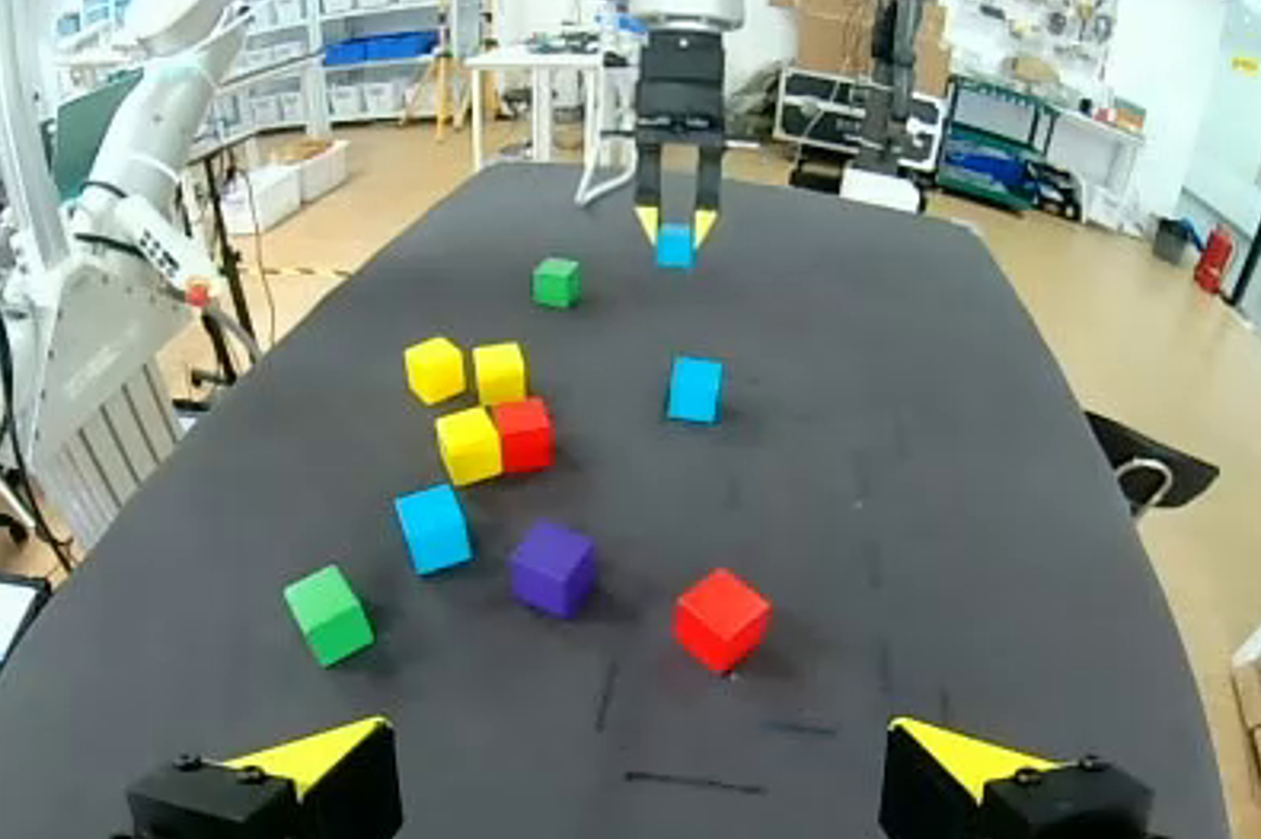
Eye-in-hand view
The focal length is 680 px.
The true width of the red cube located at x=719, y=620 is 4 cm.
